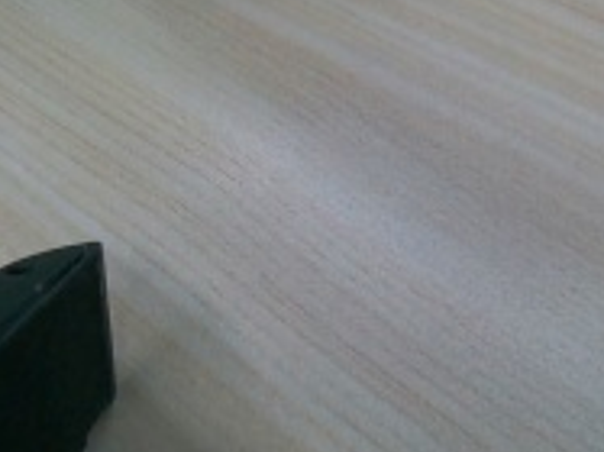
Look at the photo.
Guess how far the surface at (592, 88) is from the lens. 4.6 in, roughly.
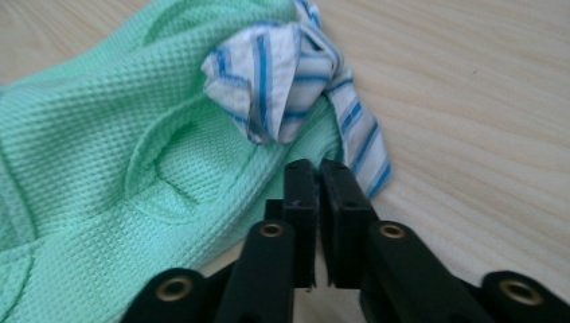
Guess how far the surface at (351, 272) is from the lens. 2.8 in, roughly.
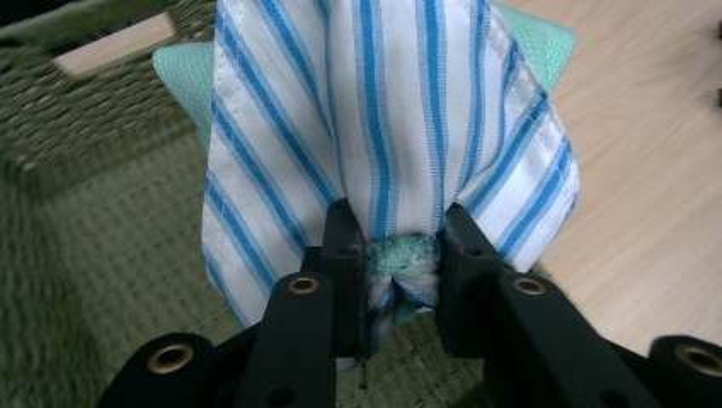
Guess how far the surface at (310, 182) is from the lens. 4.3 in, roughly.
